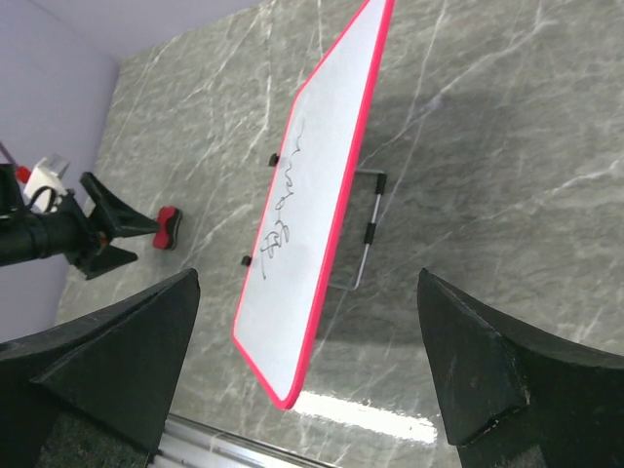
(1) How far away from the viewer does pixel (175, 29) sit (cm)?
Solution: 79.1 cm
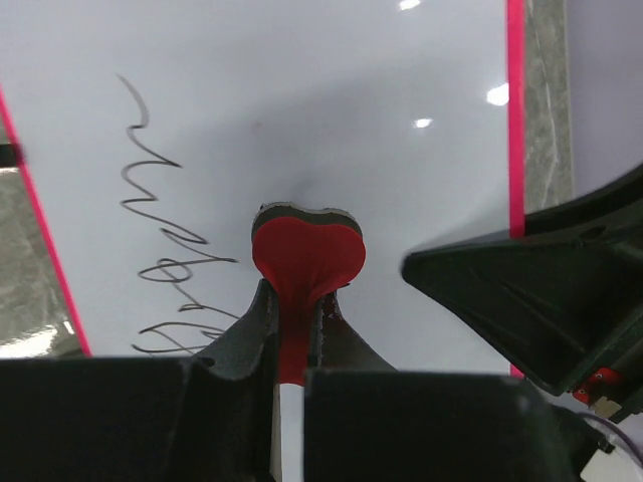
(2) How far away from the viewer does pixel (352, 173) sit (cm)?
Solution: 18.4 cm
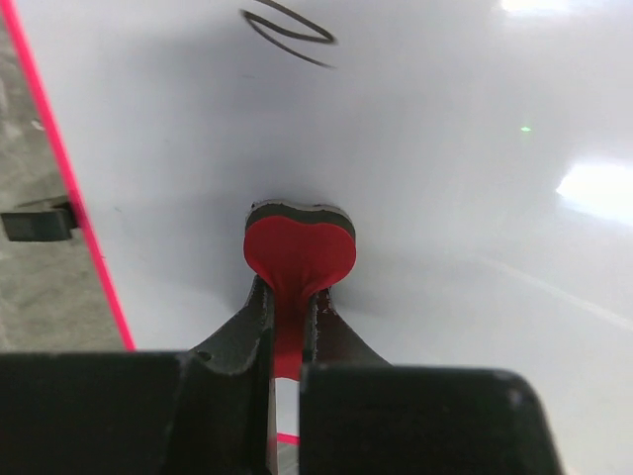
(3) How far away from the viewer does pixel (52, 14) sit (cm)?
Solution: 13.2 cm
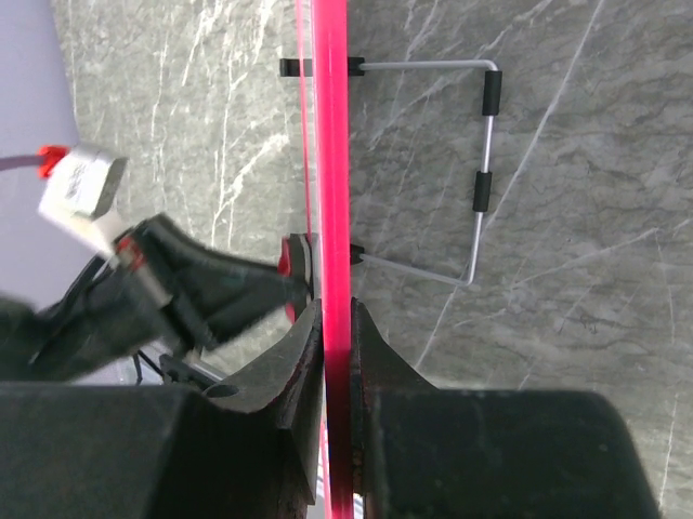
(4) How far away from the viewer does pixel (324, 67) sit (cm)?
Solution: 7.6 cm
